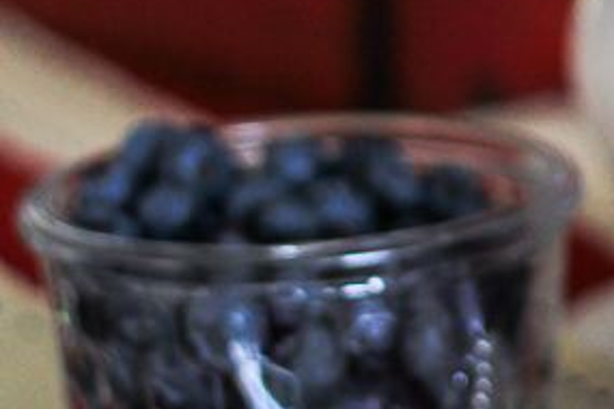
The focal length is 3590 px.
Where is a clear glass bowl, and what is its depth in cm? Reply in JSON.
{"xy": [322, 347], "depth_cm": 71.6}
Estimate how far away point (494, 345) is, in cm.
74.2
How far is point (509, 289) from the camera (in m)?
0.746
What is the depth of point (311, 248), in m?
0.720
